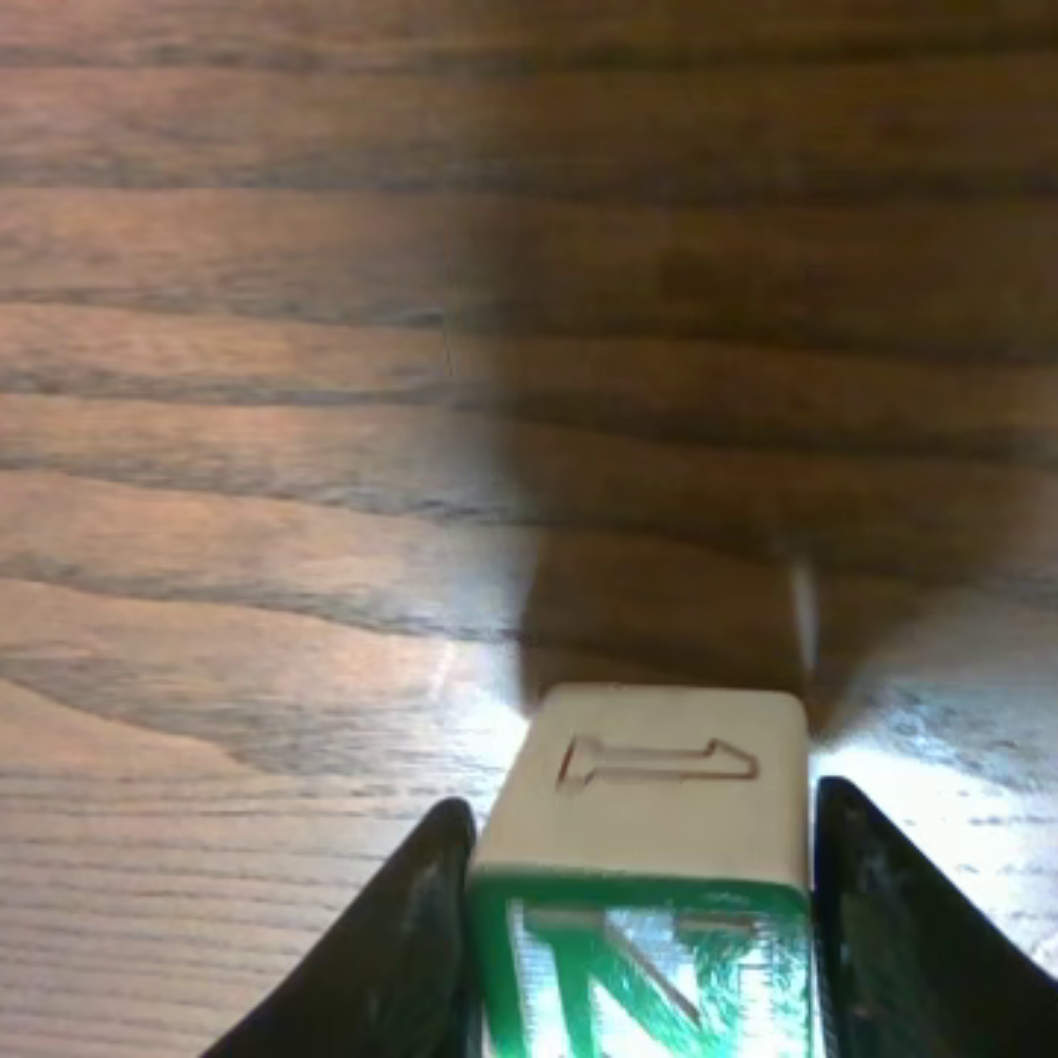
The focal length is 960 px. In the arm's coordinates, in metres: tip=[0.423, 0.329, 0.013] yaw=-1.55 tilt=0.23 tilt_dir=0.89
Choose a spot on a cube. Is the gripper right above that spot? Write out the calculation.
Cube: at (642, 930)
Going straight down, the gripper lands at: (619, 874)
Offset right in the image ≈ 0.004 m
Offset up in the image ≈ 0.005 m (measured in the arm's xy plane; from this camera angle, the point appears below the landing spot)
Image right, in the arm's axes = (cos(yaw), sin(yaw)) = (cos(-1.55), sin(-1.55)) = (0.021, -1.000)
Image up, in the arm's axes = (-sin(yaw), cos(yaw)) = (1.000, 0.021)
Move = offset right * image right + offset up * image up = 0.004 * (0.021, -1.000) + 0.005 * (1.000, 0.021) = (0.005, -0.004) m
New position = tip + move = (0.423, 0.329) + (0.005, -0.004) = (0.428, 0.325) m
Distance to move = sqrt(0.005^2 + (-0.004)^2) = 0.006 m
Lined up (within 0.02 m)? 0.006 < 0.02, so yes
